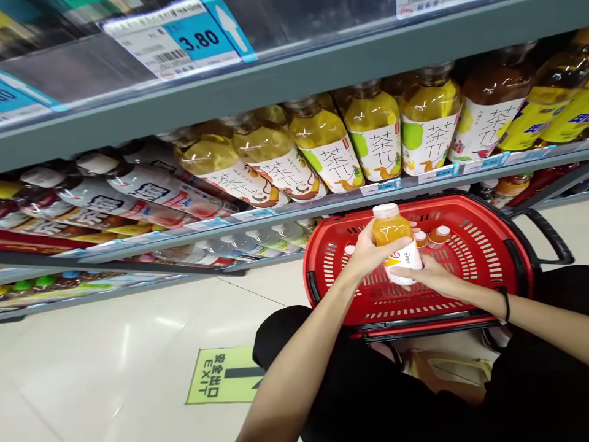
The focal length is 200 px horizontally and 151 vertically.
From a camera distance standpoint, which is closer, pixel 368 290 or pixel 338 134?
pixel 338 134

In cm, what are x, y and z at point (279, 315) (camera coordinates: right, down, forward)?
(-2.2, 23.8, 41.1)

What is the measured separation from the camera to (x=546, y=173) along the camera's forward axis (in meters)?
0.305

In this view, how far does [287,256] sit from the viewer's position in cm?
82.3

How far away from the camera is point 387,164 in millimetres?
296

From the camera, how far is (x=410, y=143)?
0.251 metres

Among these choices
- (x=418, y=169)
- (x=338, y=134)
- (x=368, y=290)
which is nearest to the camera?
(x=338, y=134)

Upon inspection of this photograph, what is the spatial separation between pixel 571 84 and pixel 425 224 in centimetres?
44.6

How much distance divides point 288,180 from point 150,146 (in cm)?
22.4

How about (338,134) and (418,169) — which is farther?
(418,169)

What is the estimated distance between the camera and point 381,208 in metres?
0.278

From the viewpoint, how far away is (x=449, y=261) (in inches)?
22.52

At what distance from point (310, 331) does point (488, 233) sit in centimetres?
46.3

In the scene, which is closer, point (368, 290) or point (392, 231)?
point (392, 231)

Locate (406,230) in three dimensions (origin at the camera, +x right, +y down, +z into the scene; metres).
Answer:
(0.167, 0.020, 0.266)

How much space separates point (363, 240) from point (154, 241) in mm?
465

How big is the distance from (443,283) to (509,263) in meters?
0.232

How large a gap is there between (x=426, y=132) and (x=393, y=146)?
0.178 feet

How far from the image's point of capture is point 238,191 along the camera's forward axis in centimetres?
36.8

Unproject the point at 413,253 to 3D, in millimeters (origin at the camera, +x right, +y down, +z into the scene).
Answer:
(183, 71, 269)

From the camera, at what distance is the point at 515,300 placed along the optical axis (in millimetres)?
186

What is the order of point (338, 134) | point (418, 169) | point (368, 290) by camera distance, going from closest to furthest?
point (338, 134) < point (418, 169) < point (368, 290)

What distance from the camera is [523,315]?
17.3 centimetres
